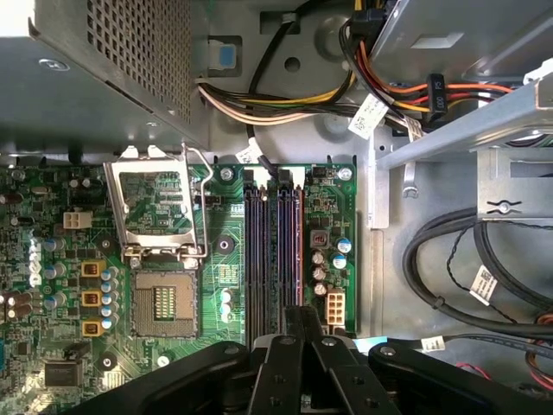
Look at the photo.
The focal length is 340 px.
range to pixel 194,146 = 197 mm.
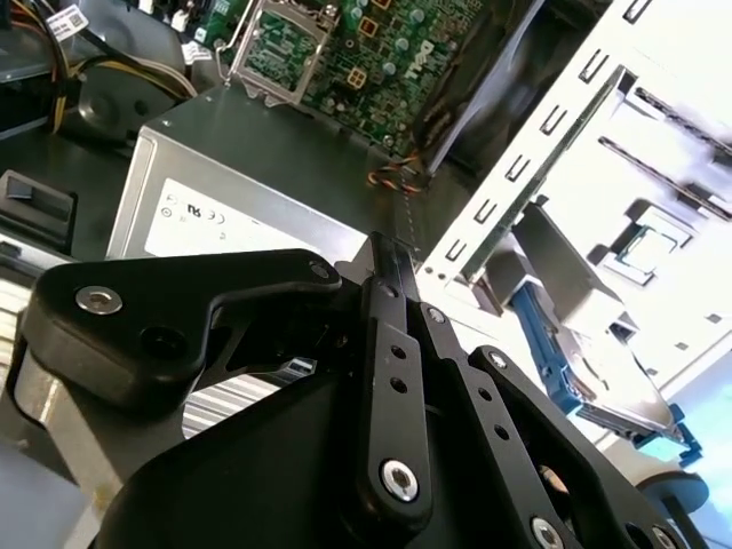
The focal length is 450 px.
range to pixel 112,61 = 309 mm.
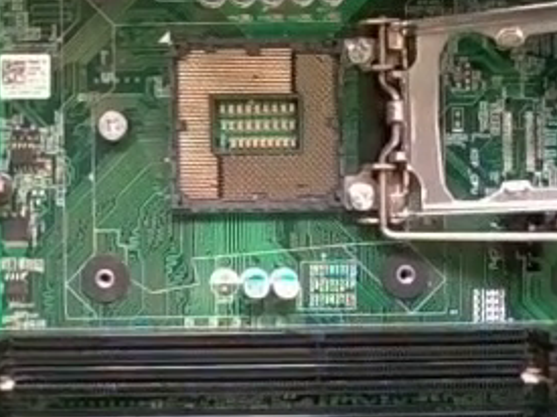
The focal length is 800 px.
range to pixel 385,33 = 202 mm.
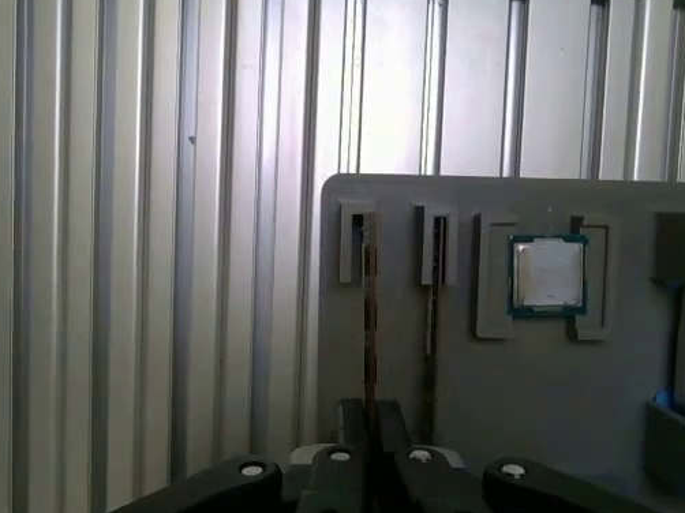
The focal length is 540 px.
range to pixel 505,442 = 263 mm.
